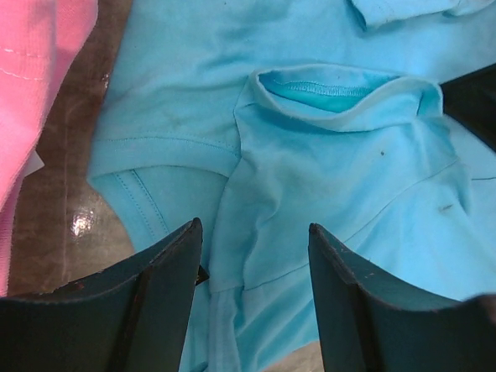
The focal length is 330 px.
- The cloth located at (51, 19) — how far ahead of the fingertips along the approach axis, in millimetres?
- 7mm
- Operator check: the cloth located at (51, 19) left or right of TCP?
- Left
